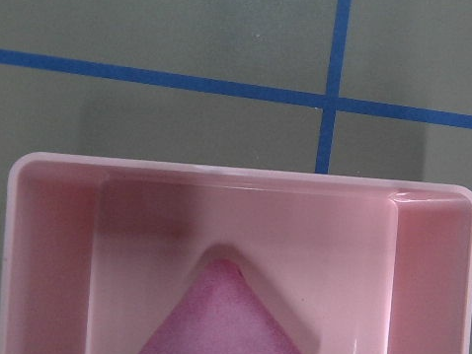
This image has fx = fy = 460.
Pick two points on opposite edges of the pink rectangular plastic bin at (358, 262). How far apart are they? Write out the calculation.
Real span ≈ 24.4 cm
Edges: (2, 290), (469, 321)
Span in pixels = √((469 − 2)² + (321 − 290)²) = 468 px
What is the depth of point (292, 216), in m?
0.338
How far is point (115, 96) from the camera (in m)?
0.330
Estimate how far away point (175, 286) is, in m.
0.334
